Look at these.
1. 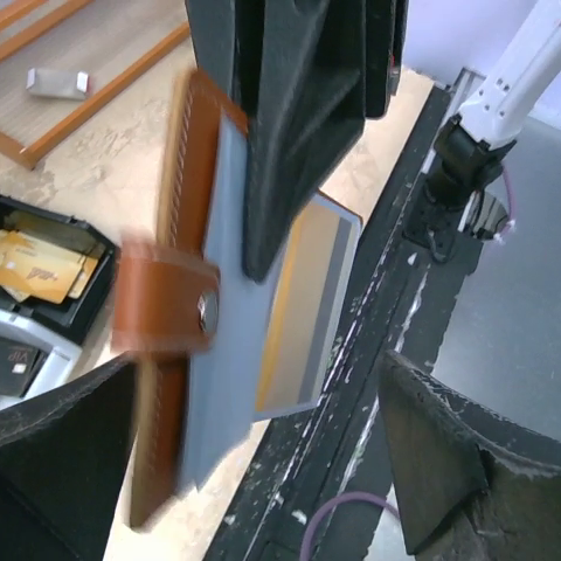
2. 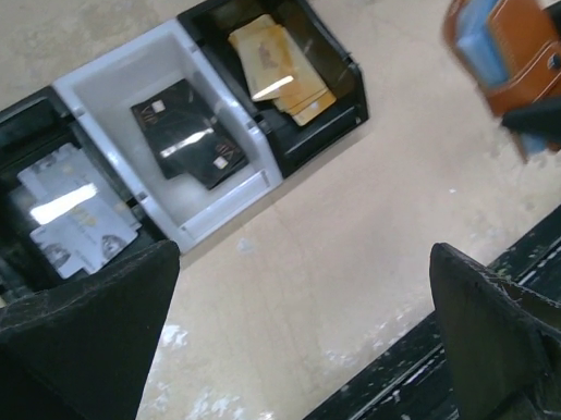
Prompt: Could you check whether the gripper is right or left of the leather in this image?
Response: left

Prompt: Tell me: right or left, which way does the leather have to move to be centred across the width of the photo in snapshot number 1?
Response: right

